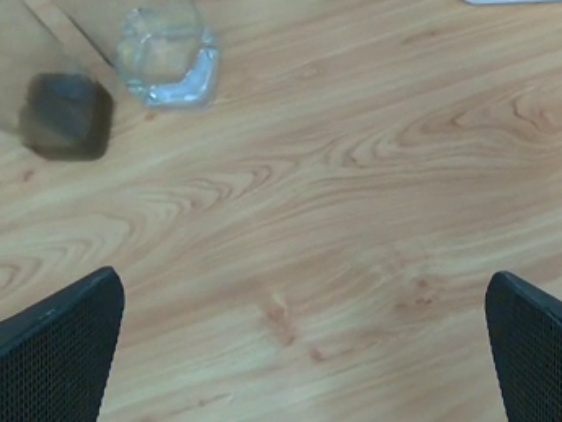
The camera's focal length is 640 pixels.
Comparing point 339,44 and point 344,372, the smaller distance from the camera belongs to point 344,372.
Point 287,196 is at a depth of 420 millimetres.
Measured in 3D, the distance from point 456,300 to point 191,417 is 177 millimetres.
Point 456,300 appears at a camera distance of 383 millimetres.
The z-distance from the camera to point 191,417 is 392 millimetres.
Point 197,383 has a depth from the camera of 397 millimetres.
